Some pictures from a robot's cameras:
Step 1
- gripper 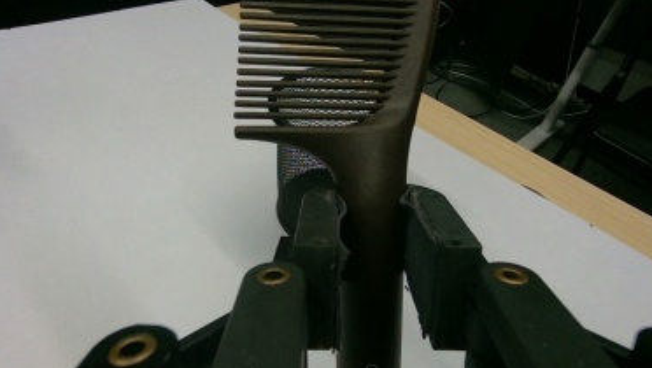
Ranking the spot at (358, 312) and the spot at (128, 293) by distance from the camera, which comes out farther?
the spot at (128, 293)
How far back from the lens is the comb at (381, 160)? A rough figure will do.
approximately 3 inches
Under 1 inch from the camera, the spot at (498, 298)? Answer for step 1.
no
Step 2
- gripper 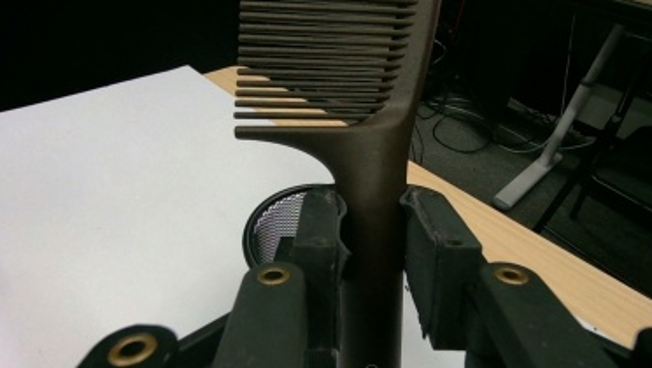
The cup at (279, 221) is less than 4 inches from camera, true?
no
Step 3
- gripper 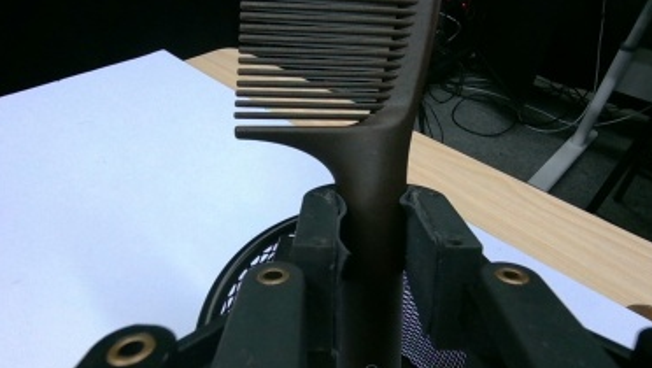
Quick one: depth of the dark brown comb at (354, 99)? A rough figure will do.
approximately 3 inches
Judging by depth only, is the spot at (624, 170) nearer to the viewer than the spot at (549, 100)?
yes
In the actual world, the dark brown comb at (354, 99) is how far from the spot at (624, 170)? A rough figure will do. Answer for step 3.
approximately 39 inches
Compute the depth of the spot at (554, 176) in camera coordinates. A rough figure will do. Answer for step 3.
approximately 49 inches
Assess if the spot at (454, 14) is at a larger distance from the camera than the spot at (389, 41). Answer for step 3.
yes
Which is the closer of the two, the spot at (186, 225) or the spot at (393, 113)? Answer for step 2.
the spot at (393, 113)
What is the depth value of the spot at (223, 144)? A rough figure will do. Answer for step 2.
approximately 18 inches
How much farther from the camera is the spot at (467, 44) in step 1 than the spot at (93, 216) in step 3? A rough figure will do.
64 inches
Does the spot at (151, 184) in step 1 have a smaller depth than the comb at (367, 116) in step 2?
no
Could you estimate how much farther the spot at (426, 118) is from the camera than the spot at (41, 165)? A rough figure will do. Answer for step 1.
approximately 5 inches
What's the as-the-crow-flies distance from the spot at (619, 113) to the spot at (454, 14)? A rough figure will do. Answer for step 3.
approximately 32 inches
